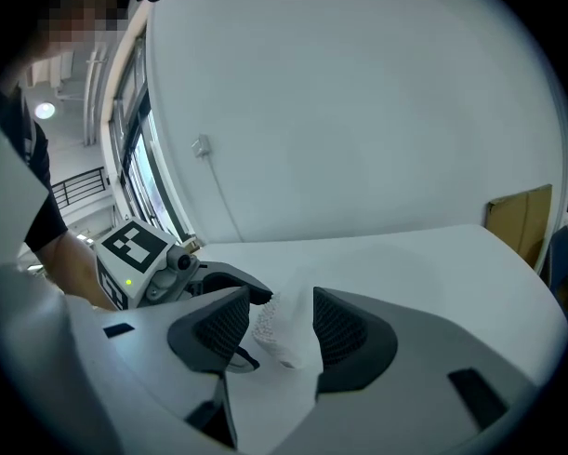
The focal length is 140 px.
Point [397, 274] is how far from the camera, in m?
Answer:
The depth is 0.203 m.
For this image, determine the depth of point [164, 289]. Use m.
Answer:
Maybe 0.108 m.
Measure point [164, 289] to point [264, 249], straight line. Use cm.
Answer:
39.2 cm or so.
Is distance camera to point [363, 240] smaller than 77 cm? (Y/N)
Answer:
Y
